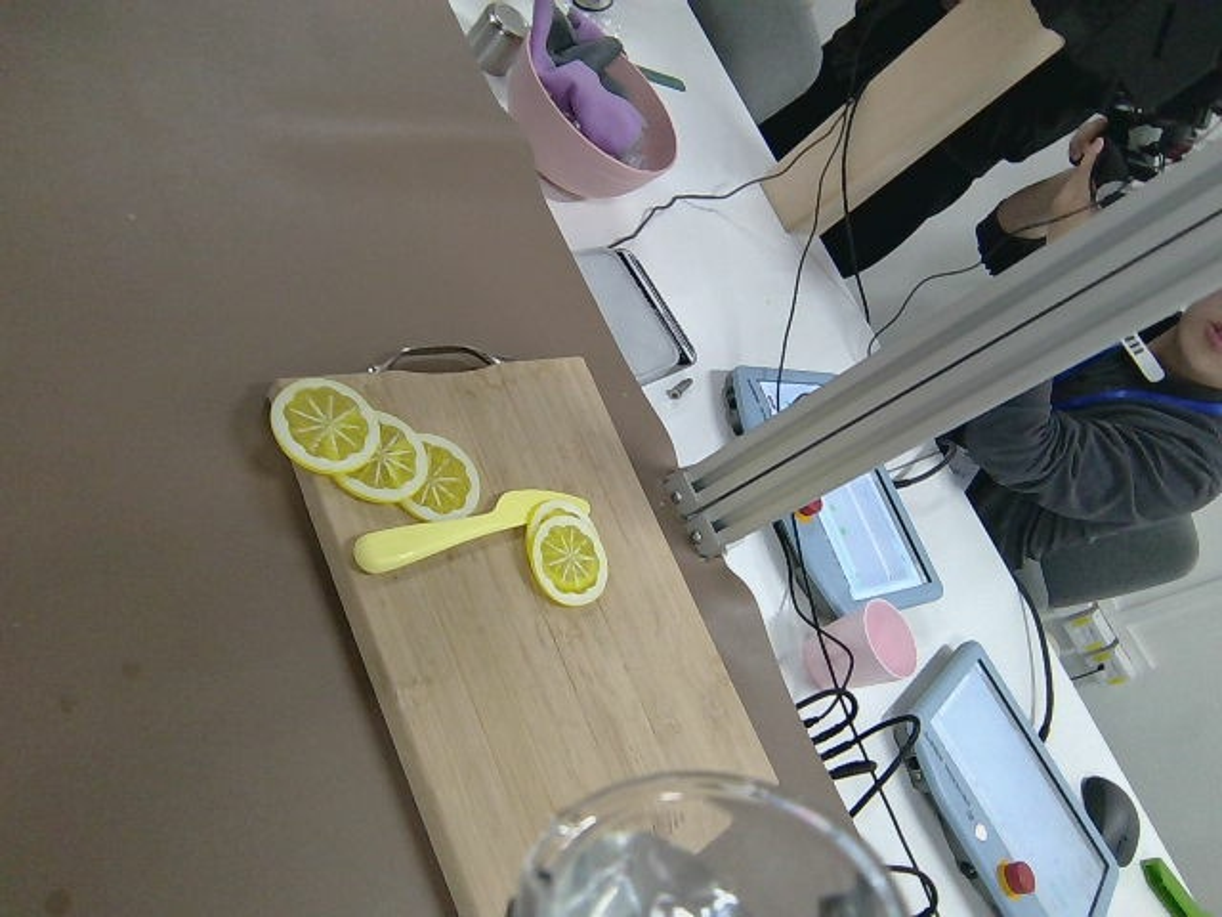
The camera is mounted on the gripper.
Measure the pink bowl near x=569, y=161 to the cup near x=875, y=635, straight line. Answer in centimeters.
approx. 53.4 centimeters
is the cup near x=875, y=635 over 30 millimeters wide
yes
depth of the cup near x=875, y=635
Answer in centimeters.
approx. 80.3 centimeters
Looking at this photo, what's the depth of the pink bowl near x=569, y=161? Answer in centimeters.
approx. 86.3 centimeters
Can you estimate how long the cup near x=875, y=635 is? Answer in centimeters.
approx. 10.1 centimeters
